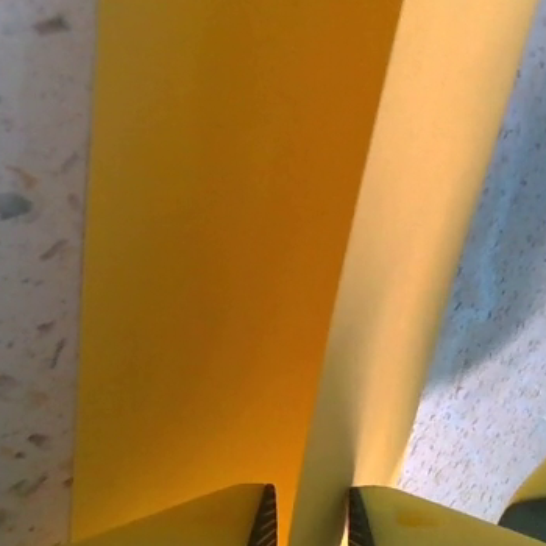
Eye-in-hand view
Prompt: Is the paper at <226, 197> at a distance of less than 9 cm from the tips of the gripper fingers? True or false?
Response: true

